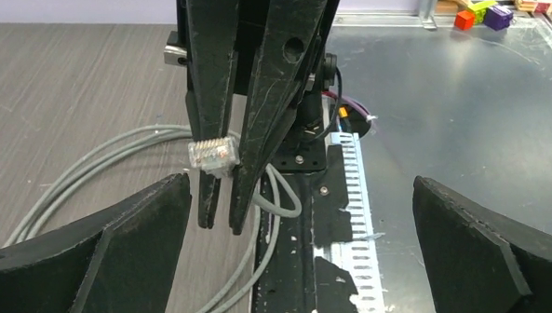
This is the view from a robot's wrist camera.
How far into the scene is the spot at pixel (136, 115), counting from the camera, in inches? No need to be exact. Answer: ~24 in.
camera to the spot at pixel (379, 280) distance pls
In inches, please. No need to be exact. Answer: ~17 in.
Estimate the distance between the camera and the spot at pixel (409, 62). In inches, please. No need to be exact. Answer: ~26 in.
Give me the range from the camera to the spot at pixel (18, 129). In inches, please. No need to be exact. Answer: ~23 in.
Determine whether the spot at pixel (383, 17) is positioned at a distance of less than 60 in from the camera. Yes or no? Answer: Yes.
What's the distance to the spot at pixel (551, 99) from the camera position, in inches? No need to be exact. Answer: ~24 in.
